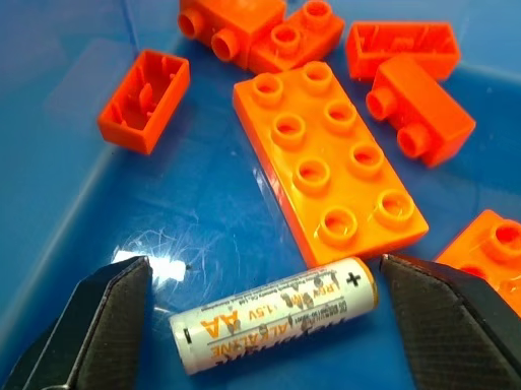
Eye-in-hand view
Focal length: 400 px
Does the batteries at (274, 313) fit in 3cm of space side to side? Answer: Yes.
What is the true length of the batteries at (274, 313), not its size in pixels? Answer: Approx. 4.8cm.
